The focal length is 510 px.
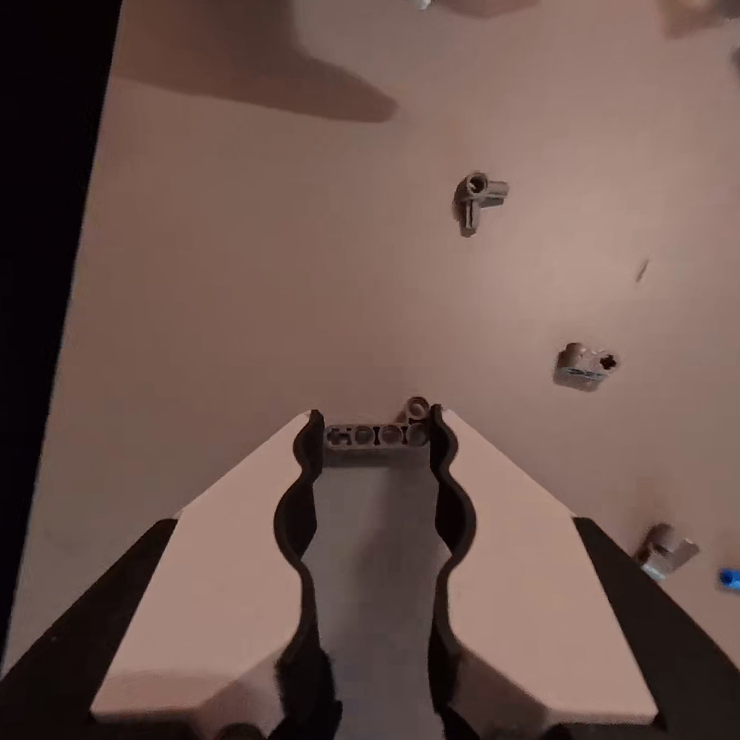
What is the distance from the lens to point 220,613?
70mm

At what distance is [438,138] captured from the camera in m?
0.179

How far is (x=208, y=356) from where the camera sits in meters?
0.164

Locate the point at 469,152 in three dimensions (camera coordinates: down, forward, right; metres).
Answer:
(-0.066, 0.178, 0.032)

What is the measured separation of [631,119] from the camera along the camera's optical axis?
0.588ft

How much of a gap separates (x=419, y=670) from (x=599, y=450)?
8.7 cm

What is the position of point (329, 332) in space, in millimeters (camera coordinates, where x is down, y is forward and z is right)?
(-10, 165, -13)

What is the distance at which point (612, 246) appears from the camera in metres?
0.170

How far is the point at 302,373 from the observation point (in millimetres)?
162

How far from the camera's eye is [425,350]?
0.163 metres

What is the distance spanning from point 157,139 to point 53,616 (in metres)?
0.153

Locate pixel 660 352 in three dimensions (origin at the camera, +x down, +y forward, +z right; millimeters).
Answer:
(-4, 162, 90)

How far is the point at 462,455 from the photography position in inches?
4.29

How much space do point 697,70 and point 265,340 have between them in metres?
0.162

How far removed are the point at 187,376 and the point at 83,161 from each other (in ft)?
0.264

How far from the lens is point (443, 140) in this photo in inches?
7.05
